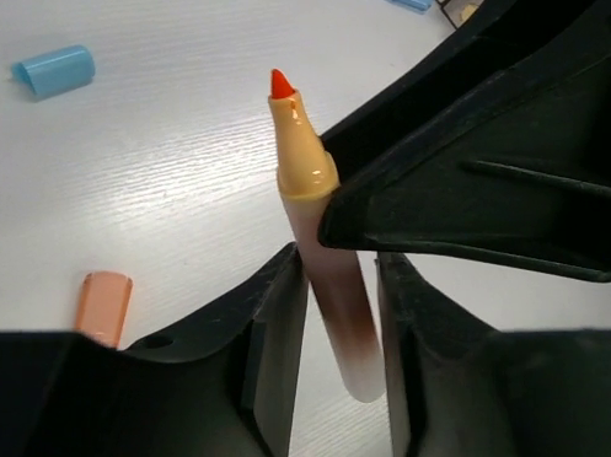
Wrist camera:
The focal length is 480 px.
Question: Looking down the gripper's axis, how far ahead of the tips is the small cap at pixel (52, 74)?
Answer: Approx. 16.7 cm.

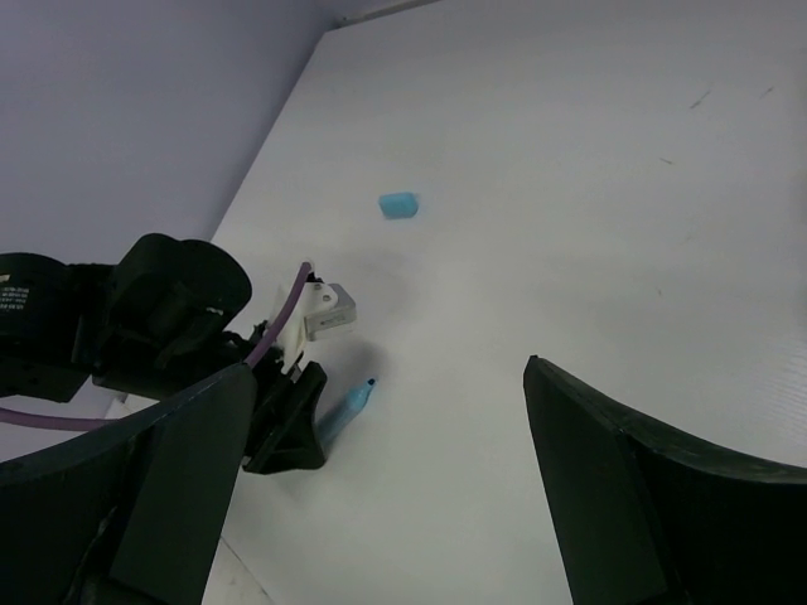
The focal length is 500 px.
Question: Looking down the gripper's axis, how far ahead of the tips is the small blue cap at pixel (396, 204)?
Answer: Approx. 33.3 cm.

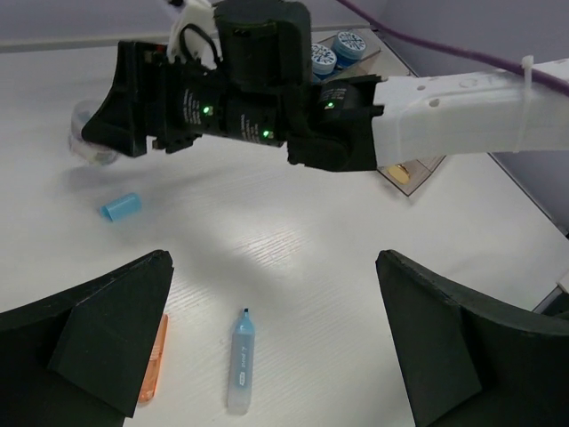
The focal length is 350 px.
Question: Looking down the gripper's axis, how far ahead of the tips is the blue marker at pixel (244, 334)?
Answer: Approx. 5.9 cm.

